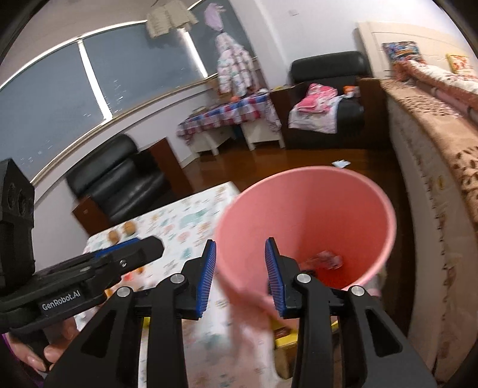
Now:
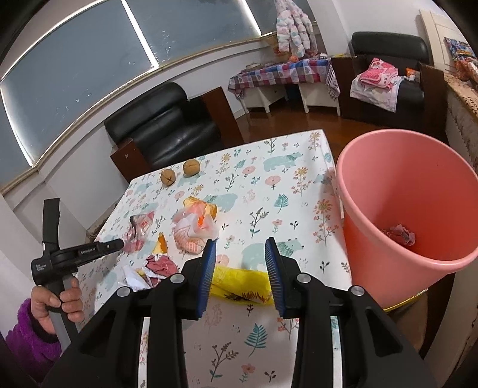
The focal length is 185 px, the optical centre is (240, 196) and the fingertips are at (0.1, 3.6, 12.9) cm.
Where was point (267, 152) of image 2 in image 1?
[184, 210]
